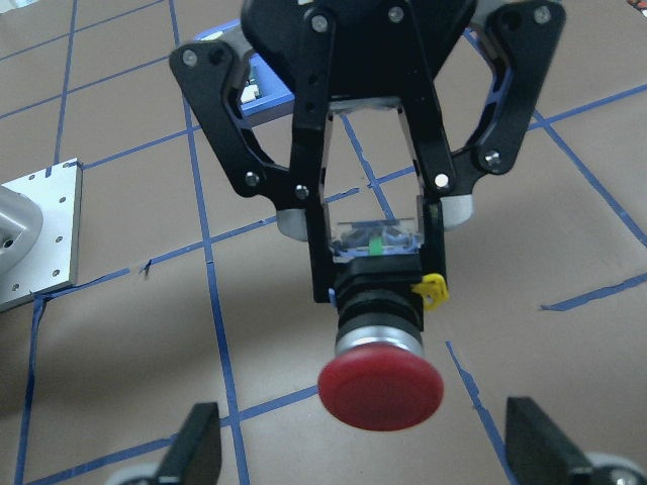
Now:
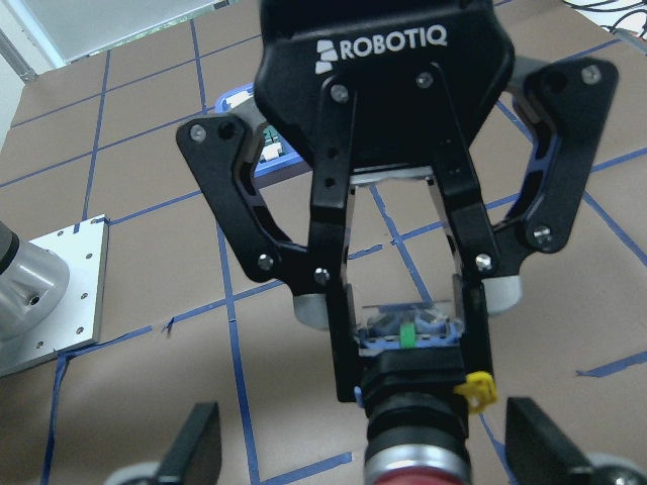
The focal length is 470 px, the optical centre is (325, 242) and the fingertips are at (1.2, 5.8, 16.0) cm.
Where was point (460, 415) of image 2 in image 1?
[416, 308]
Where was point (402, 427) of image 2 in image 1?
[367, 314]
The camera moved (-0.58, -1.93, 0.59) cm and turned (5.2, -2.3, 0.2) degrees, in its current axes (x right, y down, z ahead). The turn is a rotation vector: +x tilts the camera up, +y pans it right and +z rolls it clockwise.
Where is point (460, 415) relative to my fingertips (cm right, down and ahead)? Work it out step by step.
In image 1: (416, 308)
Lens distortion: small
Corrected for the turn = (416, 308) rotated by (-5.2, 2.3, -0.2) degrees = (438, 353)
Disparity in y = 353 − 415 = -62 px
Pixels from centre = 353 − 242 = 111 px
Depth = (focal length × move down − pixels from centre × move ahead) ÷ disparity = (470 × (-1.93) − 111 × 0.59) ÷ (-62) = (-907.1 − 65.49) ÷ (-62) = -972.59 ÷ (-62) = 15.7 cm
Right of the camera = (x − centre x) × depth ÷ focal length = (460 − 325) × 15.7 ÷ 470 = 4.5 cm
Down from the camera = (y − centre y) × depth ÷ focal length = (415 − 242) × 15.7 ÷ 470 = 5.8 cm
Offset = (right, down, depth) − fingertips = (4.5, 5.8, 15.7) − (1.2, 5.8, 16.0) = (3.3, 0.0, -0.3) cm
Would closing now pinch that exact spot? maybe
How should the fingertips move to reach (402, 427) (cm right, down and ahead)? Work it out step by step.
In image 1: (367, 314)
Lens distortion: small
Corrected for the turn = (367, 314) rotated by (-5.2, 2.3, -0.2) degrees = (387, 359)
Disparity in y = 359 − 427 = -68 px
Pixels from centre = 359 − 242 = 117 px
Depth = (focal length × move down − pixels from centre × move ahead) ÷ disparity = (470 × (-1.93) − 117 × 0.59) ÷ (-68) = (-907.1 − 69.03) ÷ (-68) = -976.13 ÷ (-68) = 14.4 cm
Right of the camera = (x − centre x) × depth ÷ focal length = (402 − 325) × 14.4 ÷ 470 = 2.4 cm
Down from the camera = (y − centre y) × depth ÷ focal length = (427 − 242) × 14.4 ÷ 470 = 5.7 cm
Offset = (right, down, depth) − fingertips = (2.4, 5.7, 14.4) − (1.2, 5.8, 16.0) = (1.2, -0.1, -1.6) cm
Would closing now pinch that exact spot? yes
